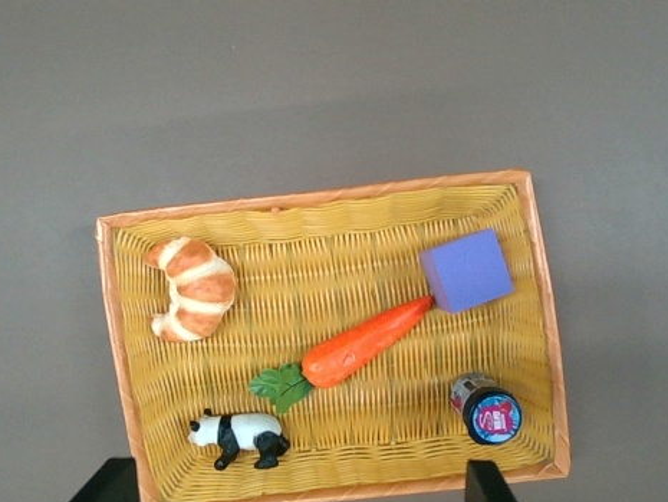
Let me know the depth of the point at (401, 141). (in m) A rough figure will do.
0.57

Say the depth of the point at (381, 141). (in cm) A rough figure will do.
57

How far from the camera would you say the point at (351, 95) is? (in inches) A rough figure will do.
22

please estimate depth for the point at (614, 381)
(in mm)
563

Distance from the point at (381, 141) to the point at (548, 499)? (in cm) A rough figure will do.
41

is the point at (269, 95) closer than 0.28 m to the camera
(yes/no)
No

